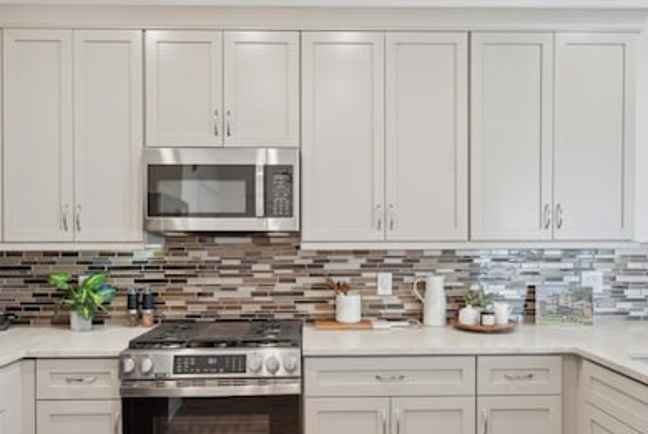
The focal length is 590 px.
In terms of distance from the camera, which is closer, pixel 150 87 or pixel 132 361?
pixel 132 361

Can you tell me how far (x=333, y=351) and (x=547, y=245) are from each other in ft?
4.06

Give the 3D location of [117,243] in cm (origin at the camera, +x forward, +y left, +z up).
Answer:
(282, 100, -13)

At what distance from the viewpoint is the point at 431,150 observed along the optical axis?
2901 millimetres

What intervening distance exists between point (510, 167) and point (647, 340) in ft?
3.29

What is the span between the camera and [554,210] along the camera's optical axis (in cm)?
290

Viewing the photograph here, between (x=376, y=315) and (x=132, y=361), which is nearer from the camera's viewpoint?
(x=132, y=361)

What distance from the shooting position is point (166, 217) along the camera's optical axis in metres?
2.77

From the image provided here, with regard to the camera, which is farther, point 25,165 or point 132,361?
point 25,165

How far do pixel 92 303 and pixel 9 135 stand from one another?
0.89 metres

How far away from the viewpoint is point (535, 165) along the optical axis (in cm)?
290

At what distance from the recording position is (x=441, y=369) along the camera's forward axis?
2.51m

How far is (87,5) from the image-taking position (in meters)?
2.86

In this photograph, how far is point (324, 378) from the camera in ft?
8.14

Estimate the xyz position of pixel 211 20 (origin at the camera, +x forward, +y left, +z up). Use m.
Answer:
(2.87, 0.54, 0.93)

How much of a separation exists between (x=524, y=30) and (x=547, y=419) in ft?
6.01

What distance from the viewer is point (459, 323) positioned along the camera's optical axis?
293cm

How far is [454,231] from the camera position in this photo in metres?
2.88

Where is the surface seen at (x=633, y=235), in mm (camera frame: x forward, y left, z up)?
(2975, -1567, -96)

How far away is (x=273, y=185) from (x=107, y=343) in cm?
104

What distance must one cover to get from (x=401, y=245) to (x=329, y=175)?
0.49m
